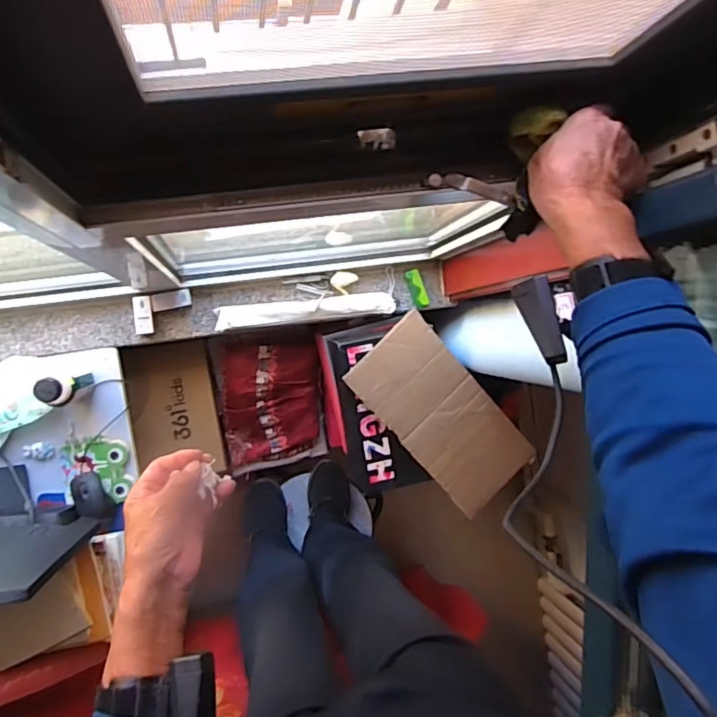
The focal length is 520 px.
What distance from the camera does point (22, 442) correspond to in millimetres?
901

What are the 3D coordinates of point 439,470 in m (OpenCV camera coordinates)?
(0.151, 0.216, 1.055)

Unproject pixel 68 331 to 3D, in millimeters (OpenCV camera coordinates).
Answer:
(-567, -52, 962)

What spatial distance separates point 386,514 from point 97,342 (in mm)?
1137

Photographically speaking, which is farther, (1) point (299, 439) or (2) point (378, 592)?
(1) point (299, 439)

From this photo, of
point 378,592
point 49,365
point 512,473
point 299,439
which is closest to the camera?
point 378,592

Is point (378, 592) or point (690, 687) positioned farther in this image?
point (378, 592)

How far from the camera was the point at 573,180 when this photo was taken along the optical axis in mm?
440

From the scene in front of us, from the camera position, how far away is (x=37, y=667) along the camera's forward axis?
0.862 m

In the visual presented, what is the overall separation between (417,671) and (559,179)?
23.66 inches

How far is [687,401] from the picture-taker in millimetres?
336

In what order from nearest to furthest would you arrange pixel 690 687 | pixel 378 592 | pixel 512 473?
pixel 690 687 → pixel 378 592 → pixel 512 473

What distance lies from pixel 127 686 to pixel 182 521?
0.134 meters

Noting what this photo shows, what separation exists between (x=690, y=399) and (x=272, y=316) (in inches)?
30.13

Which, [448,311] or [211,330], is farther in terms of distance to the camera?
[448,311]

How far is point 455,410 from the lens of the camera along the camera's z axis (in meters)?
1.040

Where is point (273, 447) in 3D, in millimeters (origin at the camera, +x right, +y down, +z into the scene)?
(-207, 210, 1239)

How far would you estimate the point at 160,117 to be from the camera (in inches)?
15.36

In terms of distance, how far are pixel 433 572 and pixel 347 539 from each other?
714 millimetres

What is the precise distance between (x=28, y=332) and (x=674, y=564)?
1045 millimetres

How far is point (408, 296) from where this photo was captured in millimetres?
1104

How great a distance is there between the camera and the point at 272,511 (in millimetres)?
1291

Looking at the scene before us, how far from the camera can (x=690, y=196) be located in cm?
42.0
